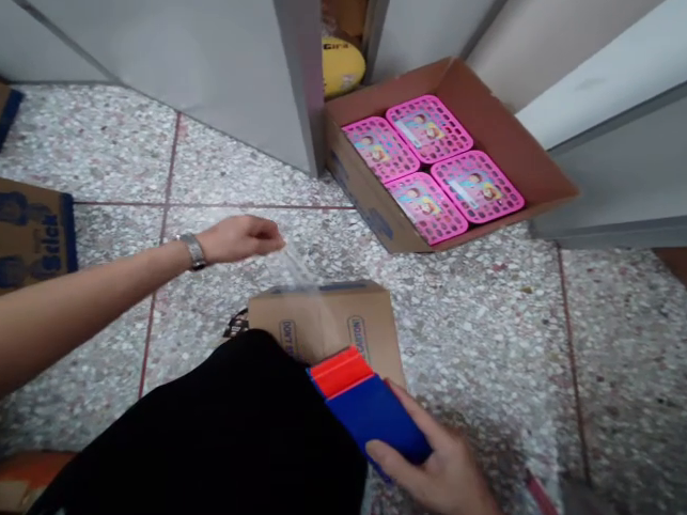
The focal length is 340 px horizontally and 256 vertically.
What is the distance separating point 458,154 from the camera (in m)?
0.742

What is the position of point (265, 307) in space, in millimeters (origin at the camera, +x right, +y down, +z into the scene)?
(-166, 132, 738)

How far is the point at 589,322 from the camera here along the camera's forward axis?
1.088 metres

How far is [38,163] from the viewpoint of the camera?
1004 mm

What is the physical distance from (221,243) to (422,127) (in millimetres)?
636

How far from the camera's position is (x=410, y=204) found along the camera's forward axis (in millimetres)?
738

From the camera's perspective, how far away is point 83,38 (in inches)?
32.23

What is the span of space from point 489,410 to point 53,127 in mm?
1777

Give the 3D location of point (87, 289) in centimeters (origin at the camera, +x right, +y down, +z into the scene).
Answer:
(-19.7, 3.1, 25.4)

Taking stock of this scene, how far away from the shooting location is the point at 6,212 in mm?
771

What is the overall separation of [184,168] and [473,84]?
34.63 inches

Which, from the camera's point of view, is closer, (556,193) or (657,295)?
(556,193)

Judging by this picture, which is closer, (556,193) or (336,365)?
(336,365)

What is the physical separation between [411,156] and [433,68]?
0.801 ft

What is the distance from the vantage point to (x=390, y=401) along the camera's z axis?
372 millimetres

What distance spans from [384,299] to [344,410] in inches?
15.35

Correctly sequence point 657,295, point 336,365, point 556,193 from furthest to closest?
point 657,295
point 556,193
point 336,365

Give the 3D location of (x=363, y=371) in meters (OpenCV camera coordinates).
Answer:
(0.018, 0.144, 0.369)

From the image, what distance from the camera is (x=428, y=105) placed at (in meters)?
0.730

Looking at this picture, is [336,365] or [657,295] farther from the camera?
[657,295]

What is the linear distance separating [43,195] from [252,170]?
0.610 m

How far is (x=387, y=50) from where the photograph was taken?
820mm

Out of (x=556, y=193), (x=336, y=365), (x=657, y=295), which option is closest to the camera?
(x=336, y=365)
